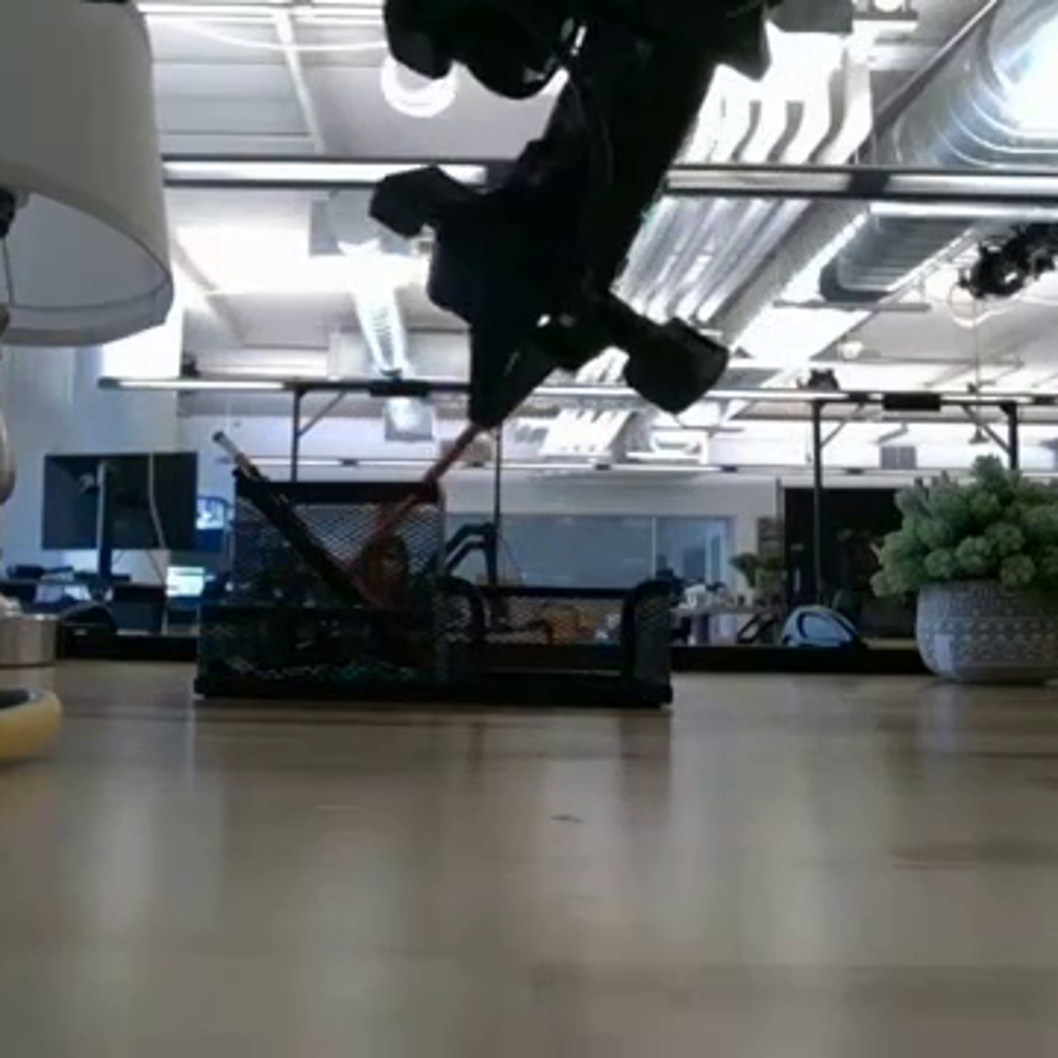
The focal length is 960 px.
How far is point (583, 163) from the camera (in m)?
0.395
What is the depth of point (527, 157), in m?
0.406
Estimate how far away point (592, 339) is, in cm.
44.6
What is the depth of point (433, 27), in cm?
39.1
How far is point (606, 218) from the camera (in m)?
0.397
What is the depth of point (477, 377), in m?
0.487
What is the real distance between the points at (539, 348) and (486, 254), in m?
0.069
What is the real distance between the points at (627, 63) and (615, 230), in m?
0.067
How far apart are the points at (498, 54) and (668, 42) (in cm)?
6.8
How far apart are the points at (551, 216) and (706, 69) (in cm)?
8.0
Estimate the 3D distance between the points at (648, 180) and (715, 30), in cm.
6.0
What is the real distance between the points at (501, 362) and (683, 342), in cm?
10.2
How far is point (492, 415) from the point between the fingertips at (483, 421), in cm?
1.3
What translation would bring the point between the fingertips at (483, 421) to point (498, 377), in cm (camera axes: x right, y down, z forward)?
0.7, -2.1, -1.4
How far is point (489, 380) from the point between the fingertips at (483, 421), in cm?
2.9
